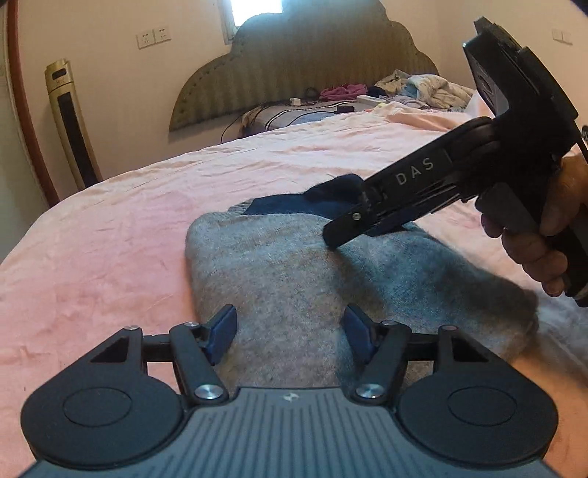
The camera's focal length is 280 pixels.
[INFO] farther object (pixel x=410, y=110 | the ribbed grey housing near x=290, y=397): Pixel x=410, y=110
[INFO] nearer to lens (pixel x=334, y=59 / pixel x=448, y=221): Pixel x=448, y=221
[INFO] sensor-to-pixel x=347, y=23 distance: 123.3 centimeters
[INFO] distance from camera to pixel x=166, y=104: 111.1 centimeters
